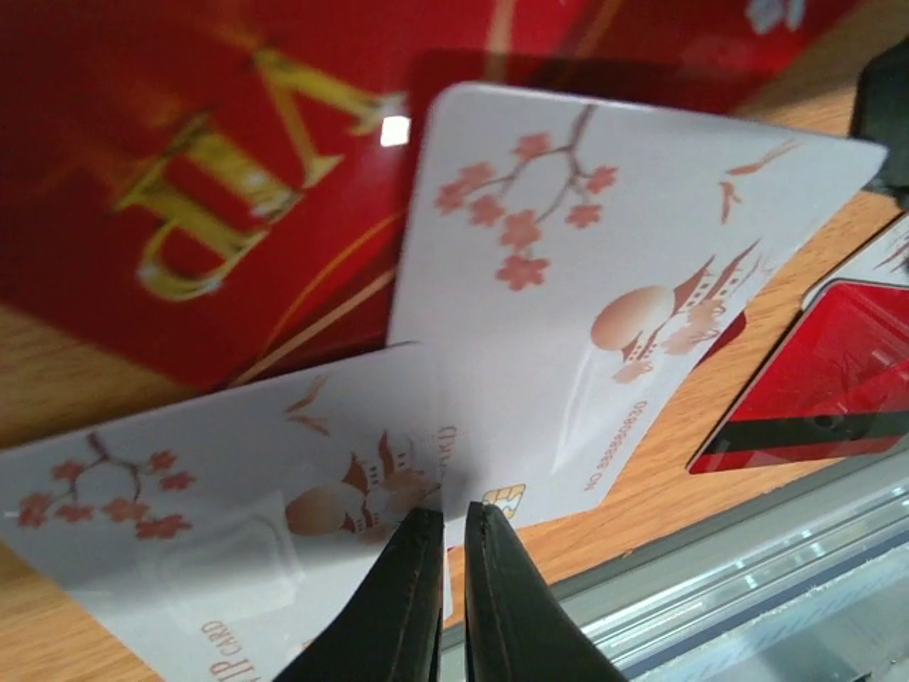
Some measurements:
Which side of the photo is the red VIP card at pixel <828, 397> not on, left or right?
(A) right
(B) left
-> (B) left
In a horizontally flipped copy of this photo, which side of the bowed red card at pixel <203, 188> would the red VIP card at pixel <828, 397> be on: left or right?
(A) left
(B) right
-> (A) left
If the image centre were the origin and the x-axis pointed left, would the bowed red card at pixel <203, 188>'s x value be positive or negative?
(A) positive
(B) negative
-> (A) positive
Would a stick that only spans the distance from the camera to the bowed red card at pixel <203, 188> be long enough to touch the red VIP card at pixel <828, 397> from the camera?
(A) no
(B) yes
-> (A) no
